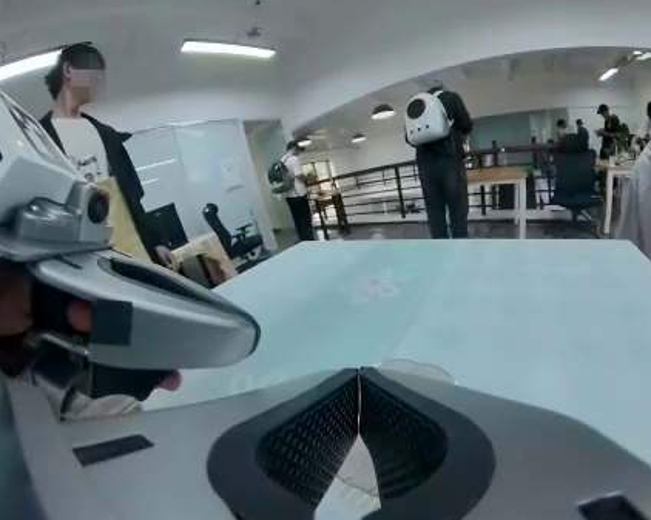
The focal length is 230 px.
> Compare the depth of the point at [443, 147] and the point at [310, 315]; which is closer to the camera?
The point at [310, 315]
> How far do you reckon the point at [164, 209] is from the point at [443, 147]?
2.57 meters
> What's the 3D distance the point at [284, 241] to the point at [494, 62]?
4.04 meters
